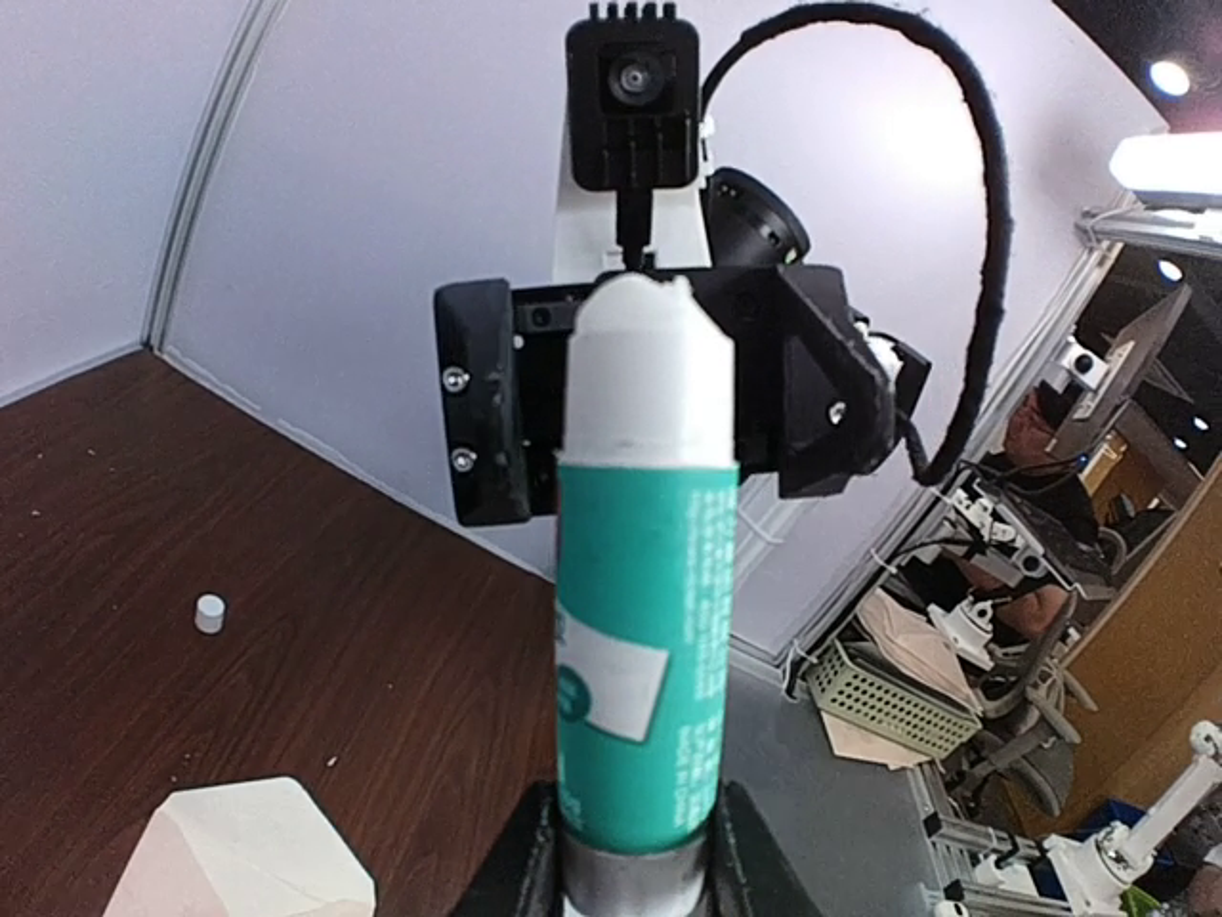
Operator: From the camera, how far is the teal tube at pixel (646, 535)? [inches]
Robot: 2.9 inches.
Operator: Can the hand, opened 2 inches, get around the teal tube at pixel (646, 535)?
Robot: Yep.
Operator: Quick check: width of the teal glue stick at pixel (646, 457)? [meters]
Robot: 0.021 meters.
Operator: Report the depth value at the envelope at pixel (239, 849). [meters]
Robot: 0.318 meters.
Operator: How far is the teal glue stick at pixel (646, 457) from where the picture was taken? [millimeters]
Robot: 73 millimeters.
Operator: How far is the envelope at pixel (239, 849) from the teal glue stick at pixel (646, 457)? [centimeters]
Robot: 43.0 centimeters.
